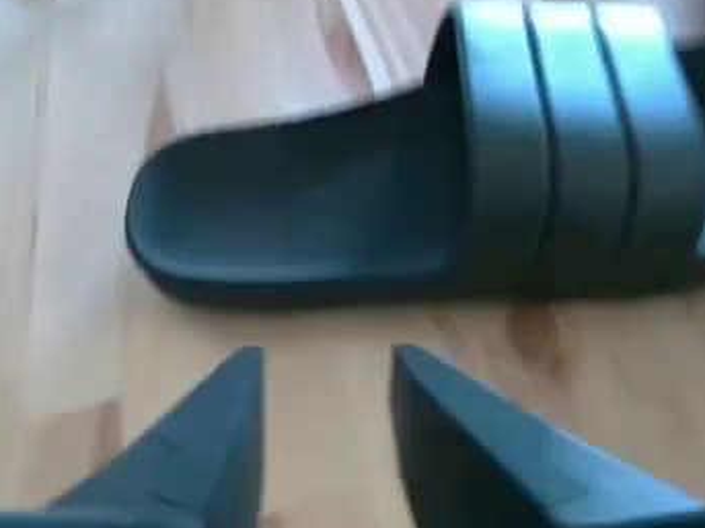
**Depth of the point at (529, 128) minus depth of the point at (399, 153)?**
-50 mm

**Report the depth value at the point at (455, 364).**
237 mm

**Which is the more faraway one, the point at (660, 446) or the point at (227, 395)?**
the point at (660, 446)

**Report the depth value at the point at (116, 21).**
390 mm

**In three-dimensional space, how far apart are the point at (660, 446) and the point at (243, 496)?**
173 mm

